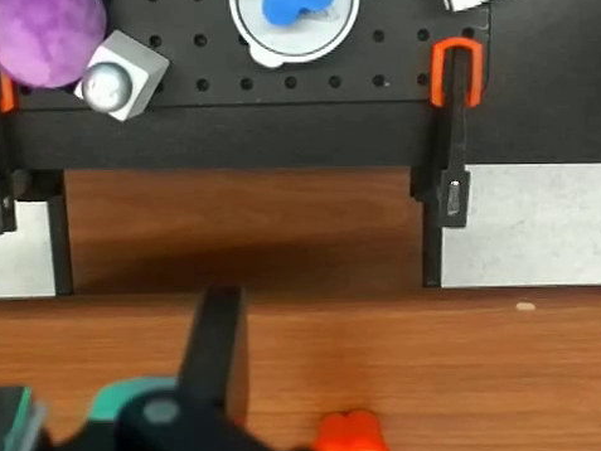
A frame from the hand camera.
What's the distance from my viewpoint to pixel 202,105?
=> 21.1 in
Is the separation between the purple ball near 44,20 and the camera under 42 in?
=> yes
Could you estimate how far pixel 513,222 is from the camera?
=> 52.0 in
please estimate depth for pixel 455,33
=> 20.5 in
